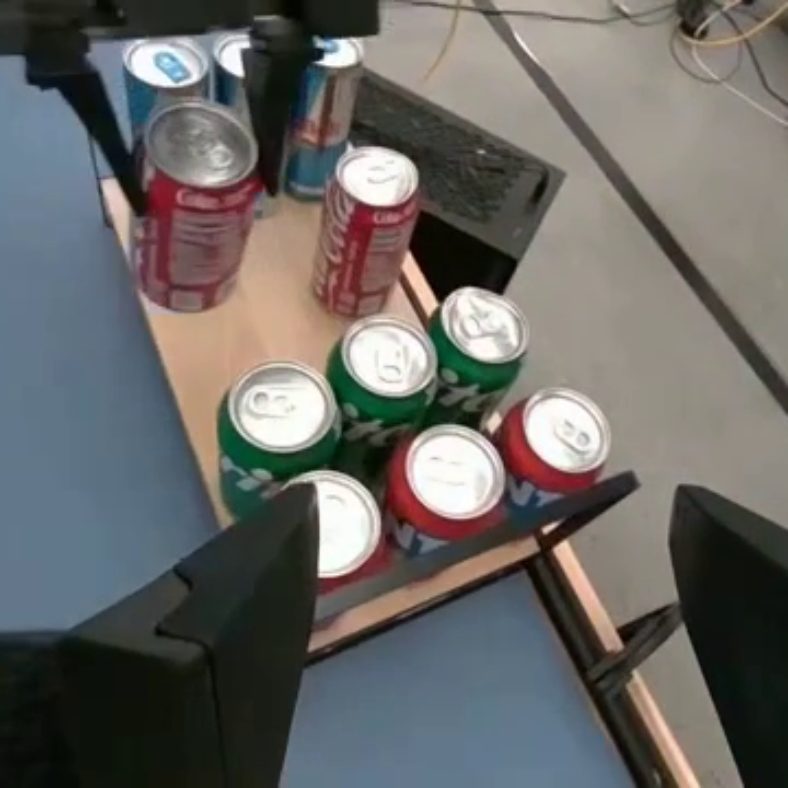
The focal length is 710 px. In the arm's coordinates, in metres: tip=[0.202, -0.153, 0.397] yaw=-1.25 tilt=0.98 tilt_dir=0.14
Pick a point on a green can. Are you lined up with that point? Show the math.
Green can: at (281, 427)
Where the gripper would land if lowered vertically: (283, 781)
Offset right in the picture ~ -0.034 m
Offset up in the picture ~ 0.145 m
Picture right, in the arm's axes = (cos(yaw), sin(yaw)) = (cos(-1.25), sin(-1.25)) = (0.315, -0.949)
Picture up, in the arm's axes = (-sin(yaw), cos(yaw)) = (0.949, 0.315)
Move = offset right * picture right + offset up * picture up = -0.034 * (0.315, -0.949) + 0.145 * (0.949, 0.315) = (0.127, 0.078) m
New position = tip + move = (0.202, -0.153) + (0.127, 0.078) = (0.329, -0.075) m
Distance to move = sqrt(0.127**2 + 0.078**2) = 0.149 m
Lined up (within 0.02 m)? 0.149 >= 0.02, so no
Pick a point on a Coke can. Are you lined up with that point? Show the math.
Coke can: at (552, 430)
Where the gripper would land if lowered vertically: (283, 781)
Offset right in the picture ~ 0.118 m
Offset up in the picture ~ 0.169 m
Picture right, in the arm's axes = (cos(yaw), sin(yaw)) = (cos(-1.25), sin(-1.25)) = (0.315, -0.949)
Picture up, in the arm's axes = (-sin(yaw), cos(yaw)) = (0.949, 0.315)
Move = offset right * picture right + offset up * picture up = 0.118 * (0.315, -0.949) + 0.169 * (0.949, 0.315) = (0.198, -0.059) m
New position = tip + move = (0.202, -0.153) + (0.198, -0.059) = (0.400, -0.212) m
Distance to move = sqrt(0.198**2 + (-0.059)**2) = 0.207 m
Lined up (within 0.02 m)? 0.207 >= 0.02, so no
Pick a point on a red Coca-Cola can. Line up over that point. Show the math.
Red Coca-Cola can: at (373, 189)
Where the gripper would land if lowered vertically: (283, 781)
Offset right in the picture ~ 0.001 m
Offset up in the picture ~ 0.330 m
Picture right, in the arm's axes = (cos(yaw), sin(yaw)) = (cos(-1.25), sin(-1.25)) = (0.315, -0.949)
Picture up, in the arm's axes = (-sin(yaw), cos(yaw)) = (0.949, 0.315)
Move = offset right * picture right + offset up * picture up = 0.001 * (0.315, -0.949) + 0.330 * (0.949, 0.315) = (0.313, 0.103) m
New position = tip + move = (0.202, -0.153) + (0.313, 0.103) = (0.515, -0.050) m
Distance to move = sqrt(0.313**2 + 0.103**2) = 0.330 m
Lined up before moving (within 0.02 m)? 0.330 >= 0.02, so no
